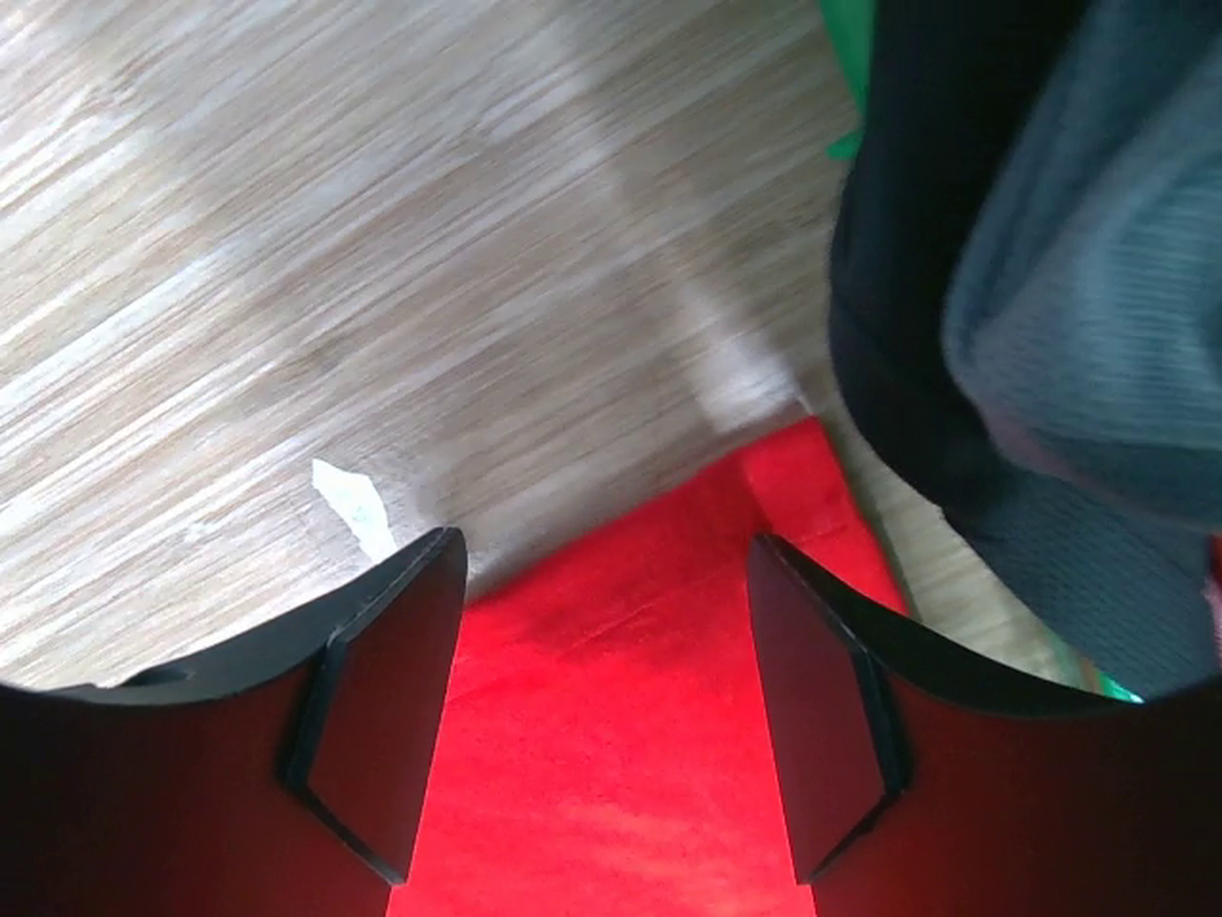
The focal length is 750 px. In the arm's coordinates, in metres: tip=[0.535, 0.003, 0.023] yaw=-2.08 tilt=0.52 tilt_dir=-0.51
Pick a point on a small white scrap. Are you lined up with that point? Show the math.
Small white scrap: at (350, 495)
Spot straight below the gripper: (600, 541)
Error right in the picture ≈ -0.049 m
Error up in the picture ≈ 0.010 m
Picture right, in the arm's axes = (cos(yaw), sin(yaw)) = (cos(-2.08), sin(-2.08)) = (-0.487, -0.873)
Picture up, in the arm's axes = (-sin(yaw), cos(yaw)) = (0.873, -0.487)
Move = error right * picture right + error up * picture up = -0.049 * (-0.487, -0.873) + 0.010 * (0.873, -0.487) = (0.033, 0.038) m
Goal = tip + move = (0.535, 0.003) + (0.033, 0.038) = (0.568, 0.041) m
Distance to move = sqrt(0.033^2 + 0.038^2) = 0.050 m
Lined up (within 0.02 m)? 0.050 >= 0.02, so no
